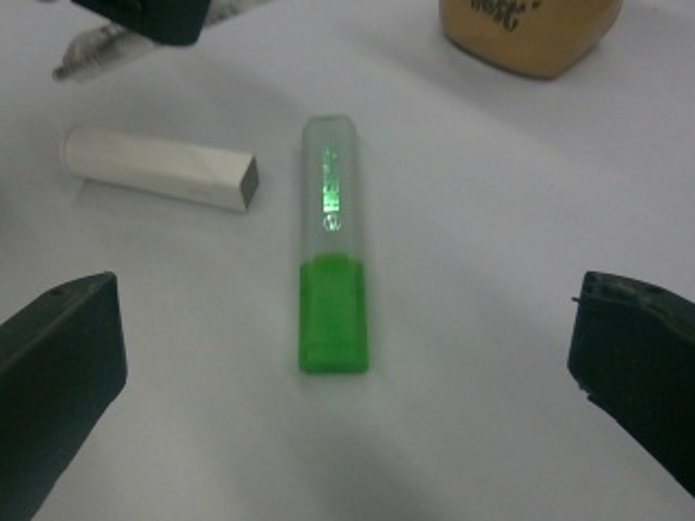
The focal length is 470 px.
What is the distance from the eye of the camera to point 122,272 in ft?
0.630

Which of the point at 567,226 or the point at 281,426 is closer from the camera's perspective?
the point at 281,426

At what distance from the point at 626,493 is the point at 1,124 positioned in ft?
1.082

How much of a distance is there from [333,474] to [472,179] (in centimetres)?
13.5

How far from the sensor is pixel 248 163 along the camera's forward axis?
0.197 m

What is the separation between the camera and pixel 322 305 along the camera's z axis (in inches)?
6.53

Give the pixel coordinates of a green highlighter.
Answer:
(331, 261)

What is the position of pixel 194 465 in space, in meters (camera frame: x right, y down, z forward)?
(-0.050, 0.067, 0.150)

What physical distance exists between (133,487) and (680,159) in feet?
0.821

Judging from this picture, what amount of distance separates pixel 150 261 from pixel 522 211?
0.514ft

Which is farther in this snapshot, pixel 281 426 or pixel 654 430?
pixel 281 426

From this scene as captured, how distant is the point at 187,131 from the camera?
238 millimetres

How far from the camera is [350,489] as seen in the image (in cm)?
14.6

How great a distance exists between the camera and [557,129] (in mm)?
227

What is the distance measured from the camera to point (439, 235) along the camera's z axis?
0.645ft

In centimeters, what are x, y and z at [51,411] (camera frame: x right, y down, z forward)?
(-4.4, 2.2, 6.5)

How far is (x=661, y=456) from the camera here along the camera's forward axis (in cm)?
7.9

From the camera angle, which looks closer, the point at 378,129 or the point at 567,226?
the point at 567,226
